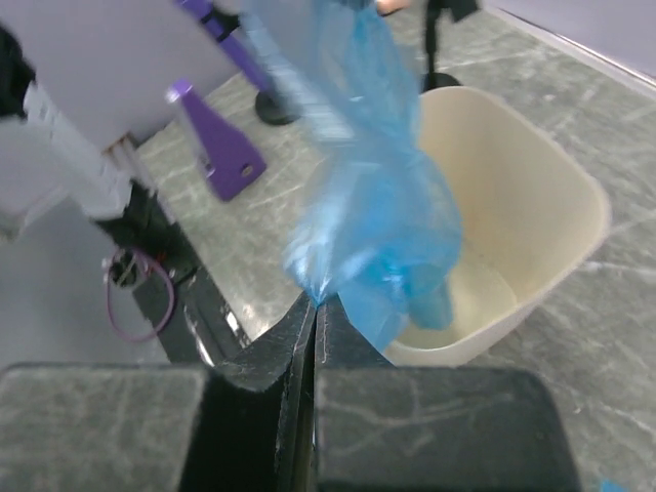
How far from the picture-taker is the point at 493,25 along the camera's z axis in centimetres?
71.5

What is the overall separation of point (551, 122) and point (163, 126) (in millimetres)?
770

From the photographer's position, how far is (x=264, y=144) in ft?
2.455

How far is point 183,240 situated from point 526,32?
2.287ft

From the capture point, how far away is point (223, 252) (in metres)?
0.678

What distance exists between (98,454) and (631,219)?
2.109 ft

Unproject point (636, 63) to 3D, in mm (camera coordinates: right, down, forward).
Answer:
(461, -278, 613)

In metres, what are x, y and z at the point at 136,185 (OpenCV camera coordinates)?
(-0.306, -0.091, 0.617)

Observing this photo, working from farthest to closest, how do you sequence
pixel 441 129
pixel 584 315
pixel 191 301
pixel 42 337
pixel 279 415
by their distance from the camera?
pixel 42 337 → pixel 191 301 → pixel 584 315 → pixel 441 129 → pixel 279 415

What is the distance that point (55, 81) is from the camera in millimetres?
708

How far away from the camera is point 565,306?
50.6cm

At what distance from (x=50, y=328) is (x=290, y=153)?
0.526 meters

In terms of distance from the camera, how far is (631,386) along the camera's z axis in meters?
0.455

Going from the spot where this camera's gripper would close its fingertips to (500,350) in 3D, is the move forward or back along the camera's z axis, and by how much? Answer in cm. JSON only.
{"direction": "forward", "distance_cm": 35.6}

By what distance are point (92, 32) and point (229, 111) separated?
0.257 meters

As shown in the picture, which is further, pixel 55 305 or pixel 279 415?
pixel 55 305

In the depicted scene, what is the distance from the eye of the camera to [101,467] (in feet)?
0.095

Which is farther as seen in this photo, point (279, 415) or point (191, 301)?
point (191, 301)

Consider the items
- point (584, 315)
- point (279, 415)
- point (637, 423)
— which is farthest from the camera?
point (584, 315)

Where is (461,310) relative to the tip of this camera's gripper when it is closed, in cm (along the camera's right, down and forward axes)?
(17.4, 7.0, 38.9)

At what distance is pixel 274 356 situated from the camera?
83 mm

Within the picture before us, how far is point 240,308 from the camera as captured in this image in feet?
2.061

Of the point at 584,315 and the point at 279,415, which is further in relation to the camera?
the point at 584,315

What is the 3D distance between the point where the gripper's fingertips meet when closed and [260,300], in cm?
49.2

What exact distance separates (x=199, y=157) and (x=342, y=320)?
0.610 meters

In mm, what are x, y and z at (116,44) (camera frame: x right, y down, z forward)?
(-398, -362, 724)

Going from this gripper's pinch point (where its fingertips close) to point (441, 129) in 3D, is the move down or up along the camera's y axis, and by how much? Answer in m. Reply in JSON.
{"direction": "up", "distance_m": 0.134}
